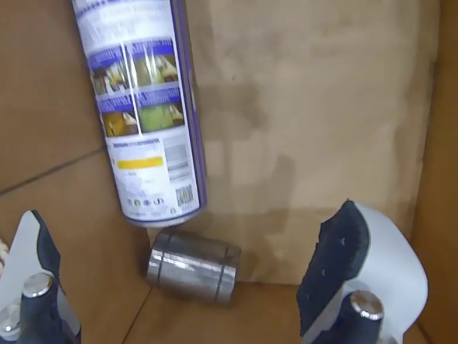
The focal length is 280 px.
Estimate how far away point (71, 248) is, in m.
0.16
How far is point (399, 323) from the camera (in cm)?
7.2
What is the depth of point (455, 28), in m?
0.14
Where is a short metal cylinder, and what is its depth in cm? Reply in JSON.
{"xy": [194, 274], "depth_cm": 21.3}
